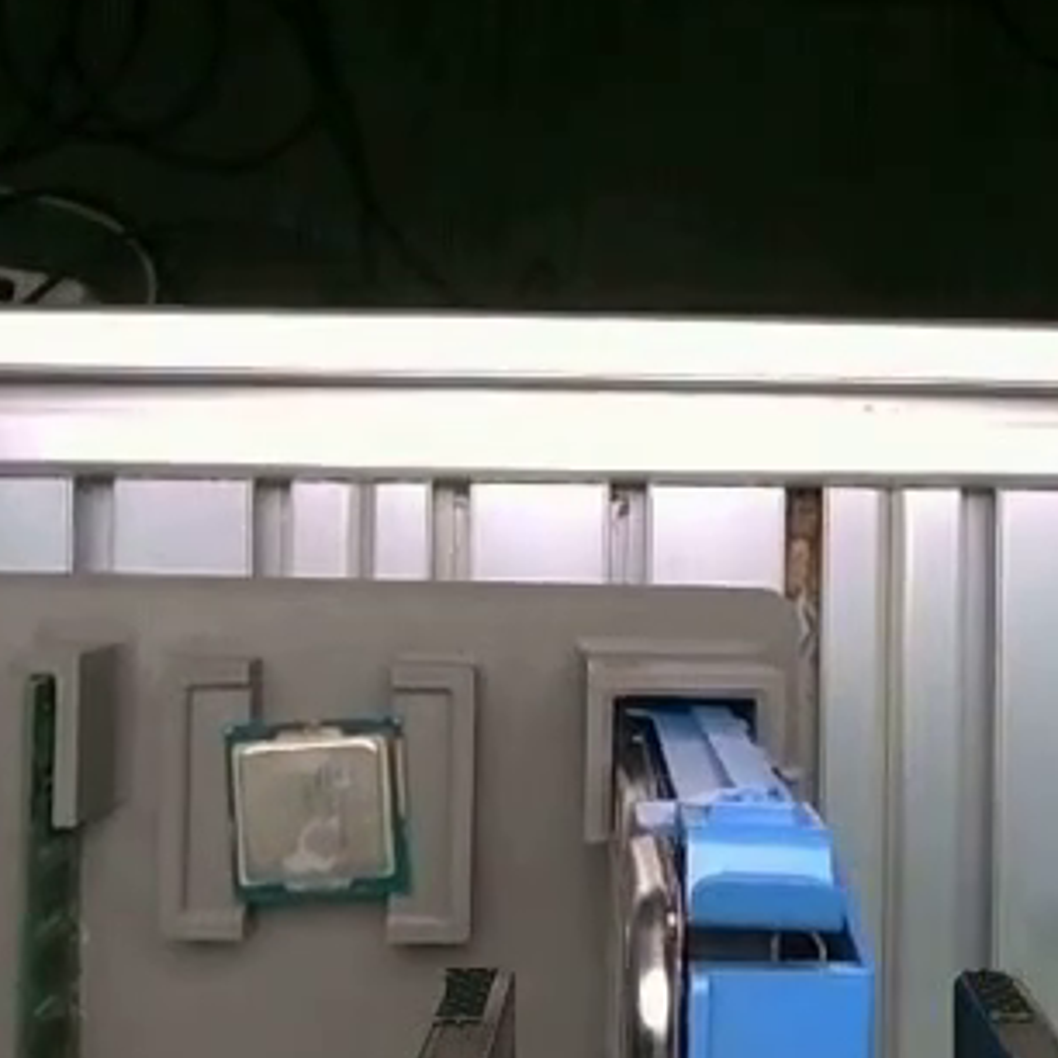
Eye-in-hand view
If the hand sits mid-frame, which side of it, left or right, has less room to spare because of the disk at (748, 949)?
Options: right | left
right
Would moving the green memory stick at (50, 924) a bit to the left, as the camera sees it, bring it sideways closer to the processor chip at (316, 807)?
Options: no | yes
no
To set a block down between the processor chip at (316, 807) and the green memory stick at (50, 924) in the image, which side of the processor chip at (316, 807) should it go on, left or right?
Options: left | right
left
